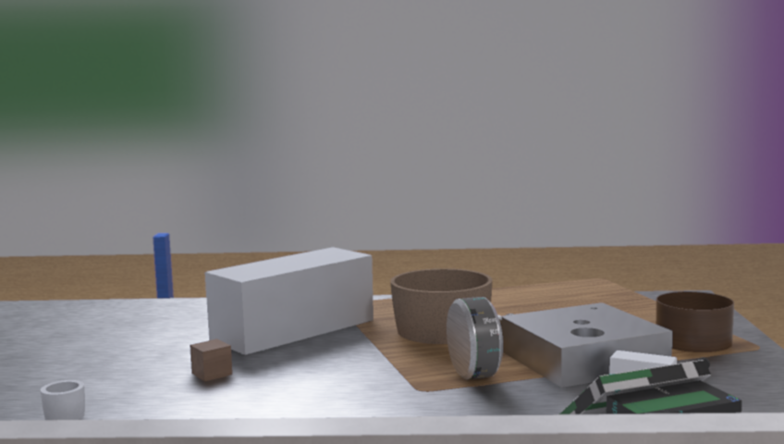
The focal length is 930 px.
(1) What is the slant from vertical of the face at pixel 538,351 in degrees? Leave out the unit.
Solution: 0
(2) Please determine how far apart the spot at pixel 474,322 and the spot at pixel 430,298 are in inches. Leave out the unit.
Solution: 6.0
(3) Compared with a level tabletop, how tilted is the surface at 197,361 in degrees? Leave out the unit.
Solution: 90
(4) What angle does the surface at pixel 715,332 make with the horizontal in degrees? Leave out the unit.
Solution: 89
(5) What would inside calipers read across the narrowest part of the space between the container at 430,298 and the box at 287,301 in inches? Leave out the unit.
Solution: 1.5
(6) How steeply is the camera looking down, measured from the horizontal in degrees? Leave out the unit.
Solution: 10
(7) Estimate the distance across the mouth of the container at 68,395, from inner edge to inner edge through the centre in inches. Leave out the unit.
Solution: 1.2
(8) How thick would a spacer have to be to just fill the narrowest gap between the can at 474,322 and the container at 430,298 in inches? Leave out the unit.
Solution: 2.7
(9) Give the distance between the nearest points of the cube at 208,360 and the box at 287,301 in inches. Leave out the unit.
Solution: 1.8
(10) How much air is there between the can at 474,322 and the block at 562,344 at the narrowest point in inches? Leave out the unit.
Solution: 1.7
